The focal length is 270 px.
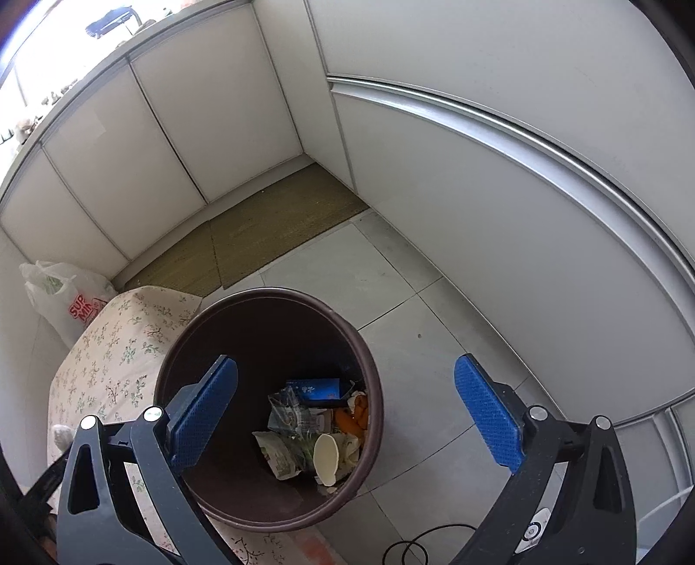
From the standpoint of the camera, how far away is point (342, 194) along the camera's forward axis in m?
0.835

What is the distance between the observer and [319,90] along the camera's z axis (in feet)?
1.597

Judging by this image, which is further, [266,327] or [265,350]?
[265,350]

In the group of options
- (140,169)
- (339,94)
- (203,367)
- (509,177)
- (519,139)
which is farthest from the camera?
(140,169)

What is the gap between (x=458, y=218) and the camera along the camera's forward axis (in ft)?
1.152

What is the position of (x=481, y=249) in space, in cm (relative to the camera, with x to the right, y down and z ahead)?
(18.6, -4.8, 33.9)

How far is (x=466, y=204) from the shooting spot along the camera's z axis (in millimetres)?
318

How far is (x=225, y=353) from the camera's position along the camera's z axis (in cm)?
32.6

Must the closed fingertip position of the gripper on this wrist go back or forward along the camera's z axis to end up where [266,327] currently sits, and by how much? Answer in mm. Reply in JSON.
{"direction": "forward", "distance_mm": 199}

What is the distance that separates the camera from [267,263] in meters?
0.726

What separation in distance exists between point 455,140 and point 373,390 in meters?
0.282

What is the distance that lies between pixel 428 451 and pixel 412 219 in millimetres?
427

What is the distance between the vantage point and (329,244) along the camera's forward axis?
2.350 feet

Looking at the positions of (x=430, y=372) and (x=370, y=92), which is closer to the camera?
(x=370, y=92)

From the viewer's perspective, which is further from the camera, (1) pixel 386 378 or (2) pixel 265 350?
(1) pixel 386 378

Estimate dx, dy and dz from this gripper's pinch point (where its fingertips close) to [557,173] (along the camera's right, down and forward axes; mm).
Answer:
(184, -134, 38)

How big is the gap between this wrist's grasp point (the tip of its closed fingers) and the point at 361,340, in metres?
0.105

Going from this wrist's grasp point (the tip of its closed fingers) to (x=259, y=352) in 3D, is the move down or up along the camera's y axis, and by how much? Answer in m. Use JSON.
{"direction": "down", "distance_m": 0.063}

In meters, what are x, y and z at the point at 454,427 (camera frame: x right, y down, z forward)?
(0.191, 0.257, 0.405)

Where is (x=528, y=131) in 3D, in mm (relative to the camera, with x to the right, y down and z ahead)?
(163, -138, 172)

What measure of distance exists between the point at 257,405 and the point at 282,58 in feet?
2.812

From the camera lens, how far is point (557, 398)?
0.292 m

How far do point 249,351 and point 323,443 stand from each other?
172 mm

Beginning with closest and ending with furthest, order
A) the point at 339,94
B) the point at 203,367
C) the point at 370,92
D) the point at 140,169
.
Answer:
the point at 203,367, the point at 370,92, the point at 339,94, the point at 140,169

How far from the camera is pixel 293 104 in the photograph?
0.696m

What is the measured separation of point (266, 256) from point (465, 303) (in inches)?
21.27

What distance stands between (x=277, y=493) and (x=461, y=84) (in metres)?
0.575
